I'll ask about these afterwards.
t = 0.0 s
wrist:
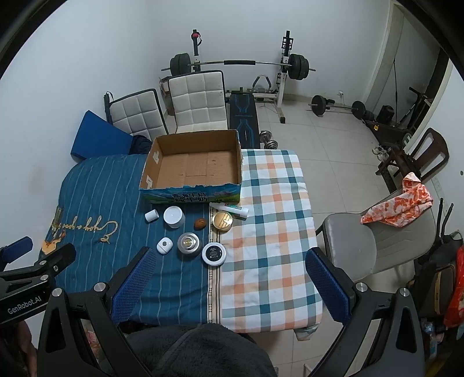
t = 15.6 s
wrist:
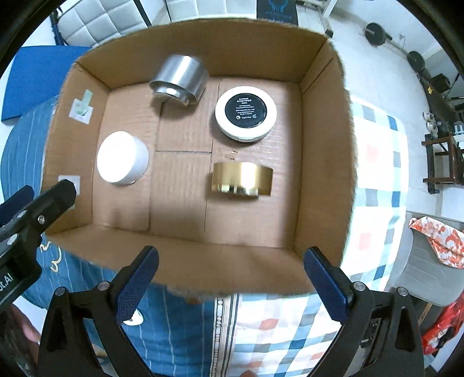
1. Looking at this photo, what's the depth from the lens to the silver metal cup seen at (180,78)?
161 millimeters
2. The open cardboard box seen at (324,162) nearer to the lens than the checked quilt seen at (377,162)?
Yes
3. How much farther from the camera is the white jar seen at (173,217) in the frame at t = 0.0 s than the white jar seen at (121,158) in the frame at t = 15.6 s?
374 millimeters
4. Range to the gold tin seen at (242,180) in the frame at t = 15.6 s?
168 millimeters
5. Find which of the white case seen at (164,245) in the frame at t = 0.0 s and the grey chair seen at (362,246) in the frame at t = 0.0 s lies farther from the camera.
The grey chair
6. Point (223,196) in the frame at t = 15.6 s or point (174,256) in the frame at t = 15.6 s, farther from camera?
Point (223,196) in the frame at t = 15.6 s
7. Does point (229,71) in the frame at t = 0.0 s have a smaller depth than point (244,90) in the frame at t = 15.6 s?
No
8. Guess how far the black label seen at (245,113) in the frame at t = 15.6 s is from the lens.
190 millimeters
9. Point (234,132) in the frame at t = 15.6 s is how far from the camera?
191 millimeters
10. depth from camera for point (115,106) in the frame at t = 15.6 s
222 millimeters
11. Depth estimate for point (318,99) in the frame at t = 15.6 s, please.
166 millimeters
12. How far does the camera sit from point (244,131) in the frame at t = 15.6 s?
190 millimeters
